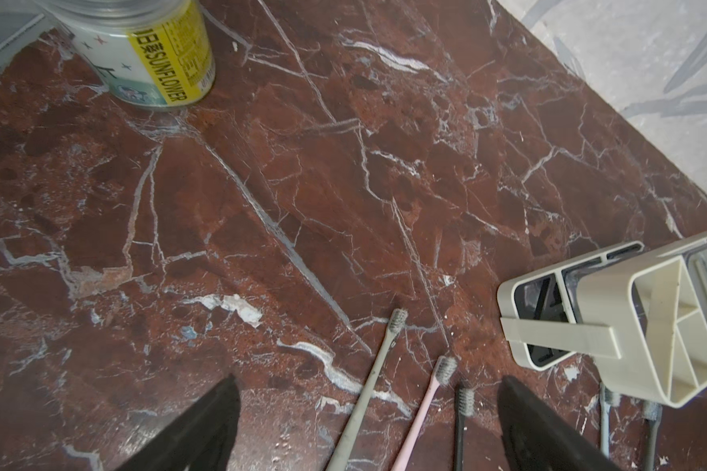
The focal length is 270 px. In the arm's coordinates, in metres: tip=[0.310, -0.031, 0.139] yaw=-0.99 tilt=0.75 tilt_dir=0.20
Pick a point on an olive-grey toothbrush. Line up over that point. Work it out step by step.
Olive-grey toothbrush: pixel (371, 386)
Going straight down, the gripper lands at: (314, 341)
Error right in the picture ~ 0.047 m
Error up in the picture ~ -0.034 m
Picture right, in the arm's axes = (cos(yaw), sin(yaw)) = (cos(-0.99), sin(-0.99)) = (0.549, -0.836)
Picture up, in the arm's axes = (-sin(yaw), cos(yaw)) = (0.836, 0.549)
Move = error right * picture right + error up * picture up = 0.047 * (0.549, -0.836) + (-0.034) * (0.836, 0.549) = (-0.003, -0.058) m
New position = tip + move = (0.310, -0.031) + (-0.003, -0.058) = (0.307, -0.089) m
Length of the move = sqrt((-0.003)**2 + (-0.058)**2) = 0.058 m
Lined up before the move (within 0.02 m)? 0.058 >= 0.02, so no
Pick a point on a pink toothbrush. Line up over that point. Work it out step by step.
Pink toothbrush: pixel (421, 415)
Going straight down, the gripper lands at: (314, 341)
Error right in the picture ~ 0.093 m
Error up in the picture ~ -0.060 m
Picture right, in the arm's axes = (cos(yaw), sin(yaw)) = (cos(-0.99), sin(-0.99)) = (0.549, -0.836)
Picture up, in the arm's axes = (-sin(yaw), cos(yaw)) = (0.836, 0.549)
Move = error right * picture right + error up * picture up = 0.093 * (0.549, -0.836) + (-0.060) * (0.836, 0.549) = (0.001, -0.111) m
New position = tip + move = (0.310, -0.031) + (0.001, -0.111) = (0.311, -0.142) m
Length of the move = sqrt(0.001**2 + (-0.111)**2) = 0.111 m
Lined up before the move (within 0.02 m)? 0.111 >= 0.02, so no
